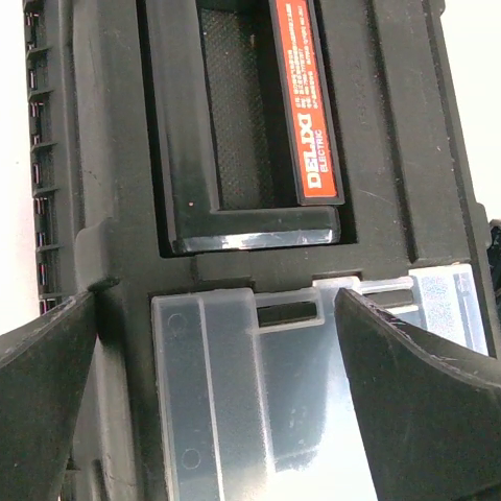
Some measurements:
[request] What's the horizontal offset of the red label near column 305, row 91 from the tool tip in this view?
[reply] right: 36 mm
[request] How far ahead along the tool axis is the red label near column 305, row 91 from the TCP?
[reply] 73 mm
